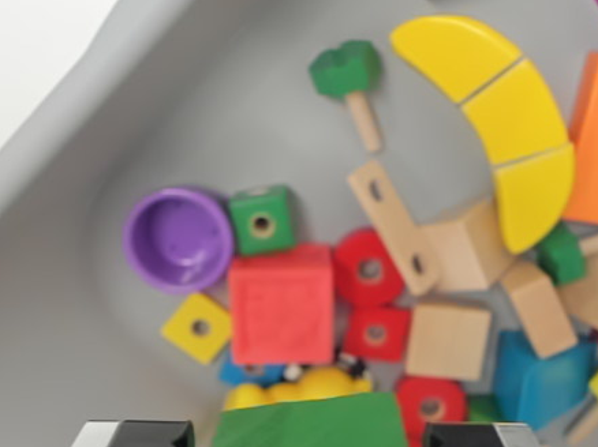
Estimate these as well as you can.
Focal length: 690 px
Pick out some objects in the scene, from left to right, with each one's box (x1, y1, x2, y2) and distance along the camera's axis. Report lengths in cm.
purple cup: [124, 188, 233, 294]; 40.8 cm
yellow square block: [161, 293, 231, 365]; 42.0 cm
blue block: [218, 352, 285, 387]; 42.5 cm
red square block: [228, 244, 334, 365]; 37.0 cm
red square block: [343, 307, 411, 363]; 42.7 cm
yellow square block: [461, 60, 569, 165]; 36.4 cm
blue block: [494, 330, 597, 429]; 38.4 cm

